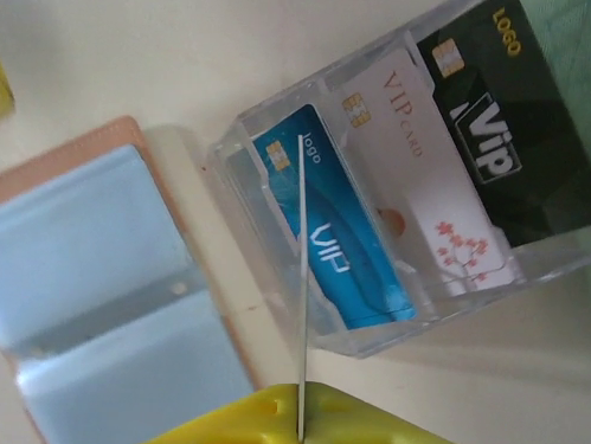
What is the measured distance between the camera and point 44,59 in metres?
0.210

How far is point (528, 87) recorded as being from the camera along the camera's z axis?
0.507 ft

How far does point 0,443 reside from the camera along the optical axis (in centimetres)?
21.4

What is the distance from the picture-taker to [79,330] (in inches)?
8.01

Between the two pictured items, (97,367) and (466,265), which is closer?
(466,265)

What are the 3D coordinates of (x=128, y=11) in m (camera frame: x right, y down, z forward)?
(-0.075, -0.094, 0.211)

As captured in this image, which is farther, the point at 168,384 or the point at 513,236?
the point at 168,384

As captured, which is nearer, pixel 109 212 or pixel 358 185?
pixel 358 185

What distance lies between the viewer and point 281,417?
0.074m

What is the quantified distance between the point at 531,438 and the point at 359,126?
0.178 meters

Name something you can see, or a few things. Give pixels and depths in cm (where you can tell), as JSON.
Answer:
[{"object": "open card holder", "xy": [95, 311], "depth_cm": 20.3}, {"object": "credit card", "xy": [358, 261], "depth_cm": 18.1}, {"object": "clear box", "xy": [272, 301]}]

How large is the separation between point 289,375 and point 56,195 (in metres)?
0.134

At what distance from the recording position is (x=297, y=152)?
18.0 centimetres

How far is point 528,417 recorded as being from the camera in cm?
22.5

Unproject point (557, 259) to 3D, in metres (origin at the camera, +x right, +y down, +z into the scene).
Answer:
(0.092, 0.013, 0.162)

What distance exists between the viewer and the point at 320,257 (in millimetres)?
191

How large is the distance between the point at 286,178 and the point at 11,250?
12.6 centimetres

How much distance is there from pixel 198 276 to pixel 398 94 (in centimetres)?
11.5
